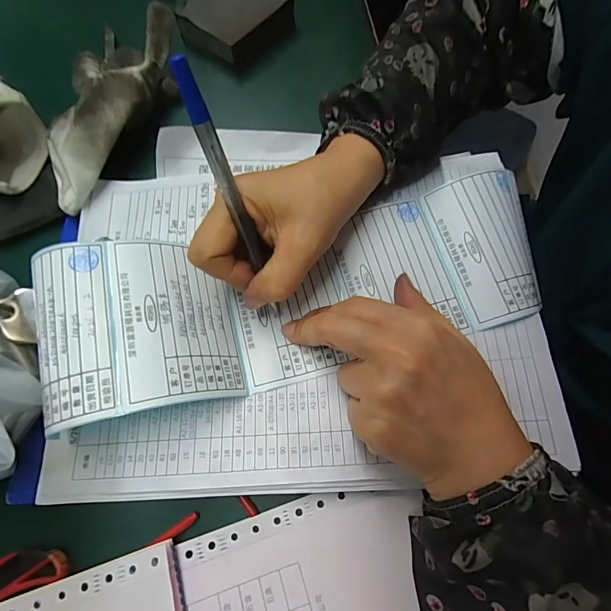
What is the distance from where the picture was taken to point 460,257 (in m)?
0.242

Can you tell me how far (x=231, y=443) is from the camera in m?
0.209

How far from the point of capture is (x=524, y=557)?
150mm

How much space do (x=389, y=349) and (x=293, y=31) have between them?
304mm

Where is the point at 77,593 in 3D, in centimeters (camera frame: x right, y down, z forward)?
(-11.5, 14.5, 18.9)

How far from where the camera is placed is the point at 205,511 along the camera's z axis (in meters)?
0.214

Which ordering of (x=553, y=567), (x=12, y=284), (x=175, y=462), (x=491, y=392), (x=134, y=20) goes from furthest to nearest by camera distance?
(x=134, y=20), (x=12, y=284), (x=175, y=462), (x=491, y=392), (x=553, y=567)

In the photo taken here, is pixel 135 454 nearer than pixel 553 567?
No

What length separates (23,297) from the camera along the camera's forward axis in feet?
0.759

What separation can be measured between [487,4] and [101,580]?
396 millimetres

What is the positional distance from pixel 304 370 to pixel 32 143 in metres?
0.269

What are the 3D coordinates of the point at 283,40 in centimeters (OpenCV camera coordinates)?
(-1.9, -22.7, 32.4)

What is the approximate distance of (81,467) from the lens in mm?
213

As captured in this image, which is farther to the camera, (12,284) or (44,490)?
(12,284)

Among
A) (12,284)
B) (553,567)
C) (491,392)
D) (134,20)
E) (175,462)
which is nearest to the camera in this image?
(553,567)

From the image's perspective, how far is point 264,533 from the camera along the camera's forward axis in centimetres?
20.5

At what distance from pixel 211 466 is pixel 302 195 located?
0.502 ft

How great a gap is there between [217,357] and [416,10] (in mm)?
256

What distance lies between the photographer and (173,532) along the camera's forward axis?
207 millimetres

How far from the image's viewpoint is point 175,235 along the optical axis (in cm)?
26.1

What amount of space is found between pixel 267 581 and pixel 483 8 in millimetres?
362

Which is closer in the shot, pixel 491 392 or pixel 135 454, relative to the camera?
pixel 491 392

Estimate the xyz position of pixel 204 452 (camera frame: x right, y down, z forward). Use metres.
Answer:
(-0.056, 0.081, 0.207)
